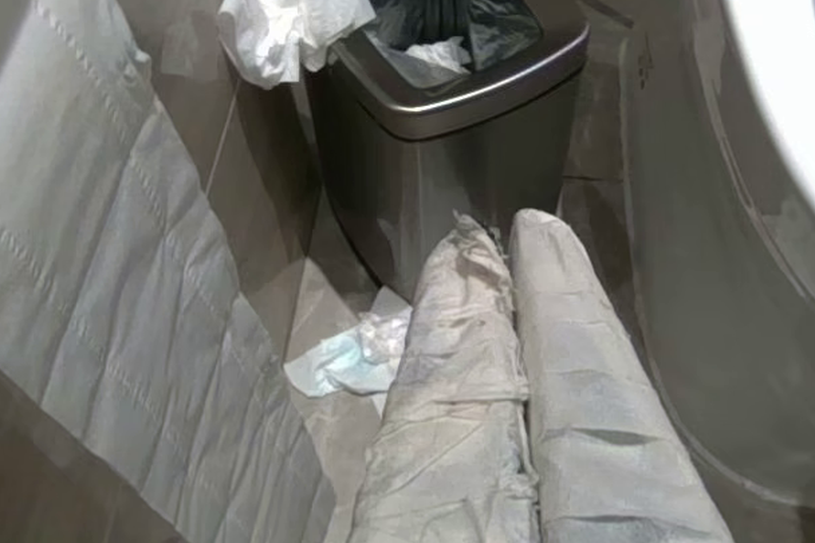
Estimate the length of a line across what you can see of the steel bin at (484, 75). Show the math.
Actual span ≈ 21.8 cm
Endpoints: (310, 108), (586, 57)
Apparent span = √((586 − 310)² + (108 − 57)²) = 281 px
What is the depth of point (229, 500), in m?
0.38
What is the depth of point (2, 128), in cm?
19.2
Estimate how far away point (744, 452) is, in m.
0.76
